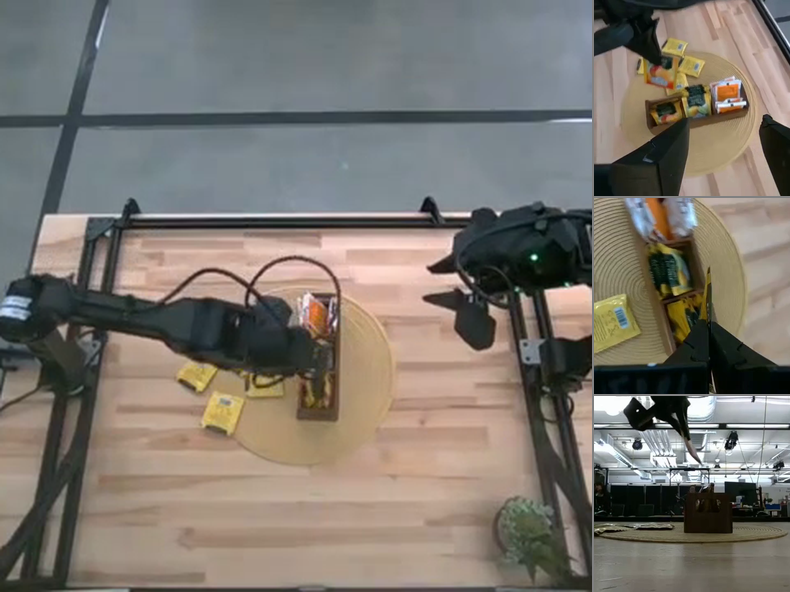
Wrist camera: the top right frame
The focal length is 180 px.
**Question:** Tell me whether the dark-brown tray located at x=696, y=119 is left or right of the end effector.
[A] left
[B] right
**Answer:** A

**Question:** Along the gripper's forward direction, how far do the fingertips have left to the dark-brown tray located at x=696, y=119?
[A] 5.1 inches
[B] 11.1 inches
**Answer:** B

